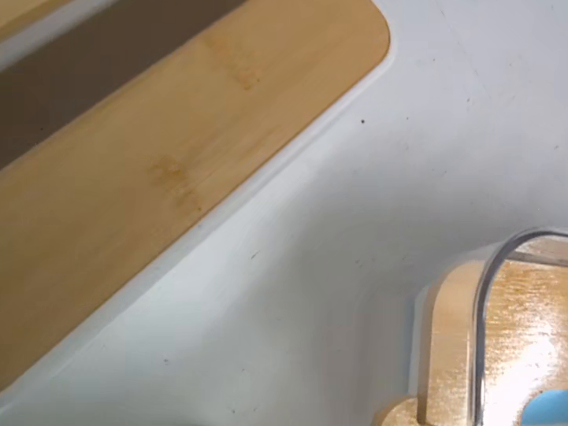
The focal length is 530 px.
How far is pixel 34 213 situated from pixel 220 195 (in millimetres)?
47

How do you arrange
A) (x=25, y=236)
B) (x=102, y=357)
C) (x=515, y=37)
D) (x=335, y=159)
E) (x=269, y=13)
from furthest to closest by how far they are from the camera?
(x=515, y=37)
(x=335, y=159)
(x=102, y=357)
(x=269, y=13)
(x=25, y=236)

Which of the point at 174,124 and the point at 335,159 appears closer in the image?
the point at 174,124

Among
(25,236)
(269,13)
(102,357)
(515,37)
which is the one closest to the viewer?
(25,236)

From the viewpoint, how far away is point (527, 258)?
0.170 metres

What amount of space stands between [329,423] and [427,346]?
7.8 centimetres

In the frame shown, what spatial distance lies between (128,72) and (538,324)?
0.153 metres

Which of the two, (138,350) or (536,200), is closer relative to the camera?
(138,350)

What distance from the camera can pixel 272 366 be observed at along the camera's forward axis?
0.730 feet

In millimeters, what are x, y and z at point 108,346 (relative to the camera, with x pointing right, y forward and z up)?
(-60, 214, -45)

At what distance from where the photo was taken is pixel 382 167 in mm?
245

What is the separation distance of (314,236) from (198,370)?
0.067 m

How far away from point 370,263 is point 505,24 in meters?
0.148

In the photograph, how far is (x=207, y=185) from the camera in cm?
17.2

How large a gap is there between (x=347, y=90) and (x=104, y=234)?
86mm

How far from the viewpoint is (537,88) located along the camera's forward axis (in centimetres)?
26.9

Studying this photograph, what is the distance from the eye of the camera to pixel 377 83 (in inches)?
9.88

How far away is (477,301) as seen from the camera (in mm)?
157

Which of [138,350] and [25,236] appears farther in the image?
[138,350]

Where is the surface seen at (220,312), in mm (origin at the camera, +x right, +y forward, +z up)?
(-22, 223, -37)

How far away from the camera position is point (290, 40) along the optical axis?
0.605 feet

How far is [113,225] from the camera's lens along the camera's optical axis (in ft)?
0.545

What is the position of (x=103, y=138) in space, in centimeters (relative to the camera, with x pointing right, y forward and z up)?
(-4.8, 16.9, 2.0)
